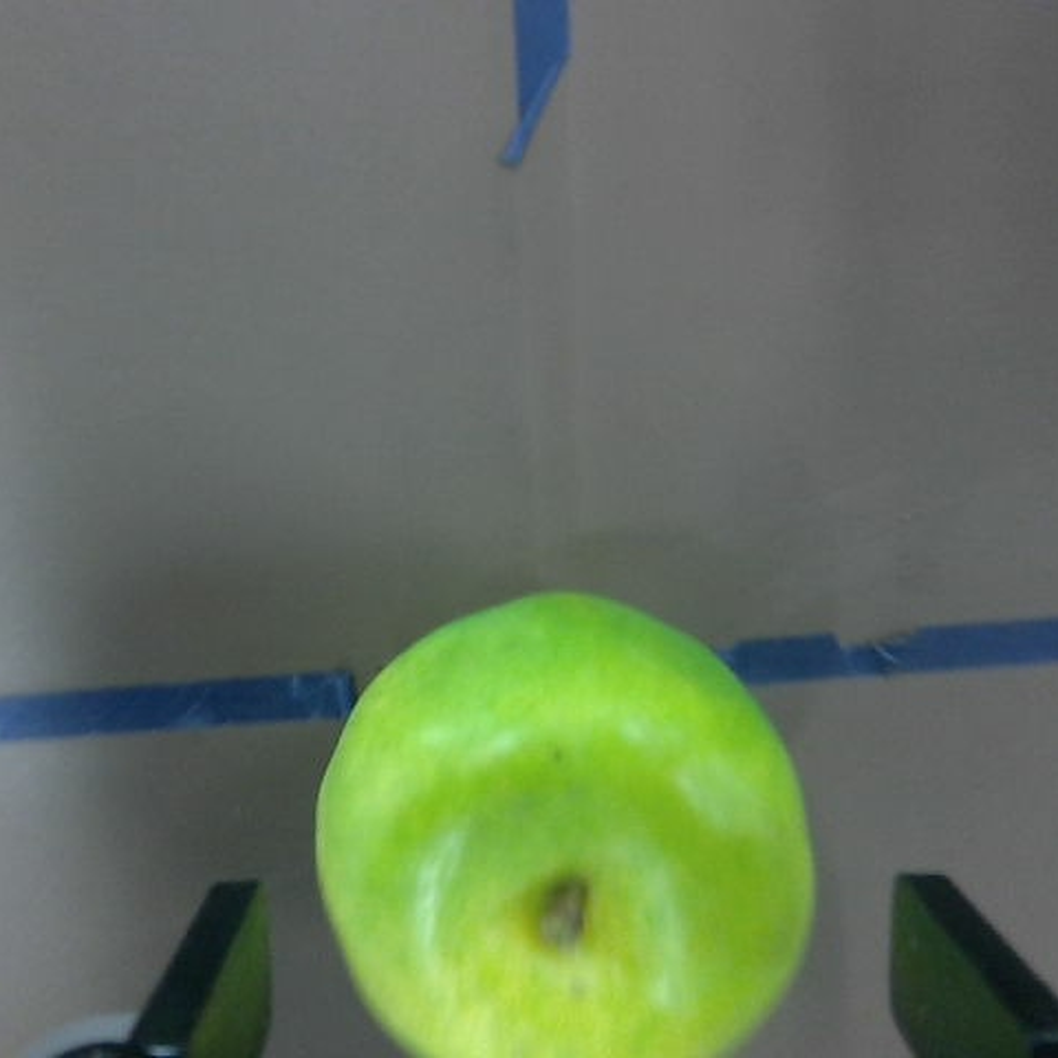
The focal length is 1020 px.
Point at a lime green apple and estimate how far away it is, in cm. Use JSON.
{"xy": [563, 843], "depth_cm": 14.3}
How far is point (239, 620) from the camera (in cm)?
20.2
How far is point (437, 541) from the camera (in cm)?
20.0
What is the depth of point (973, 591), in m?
0.20
